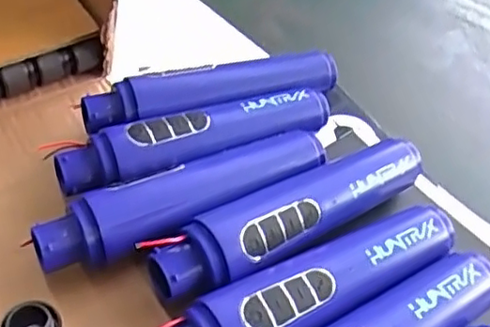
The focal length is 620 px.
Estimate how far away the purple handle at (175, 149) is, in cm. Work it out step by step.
Edges: (55, 171), (326, 102)
Actual size ~ 17.1 cm
Size in the image = sqrt((326 - 55)**2 + (171 - 102)**2) = 280 px
Depth = focal length * actual size / size in the image = 620 * 17.1 / 280 = 37.9 cm
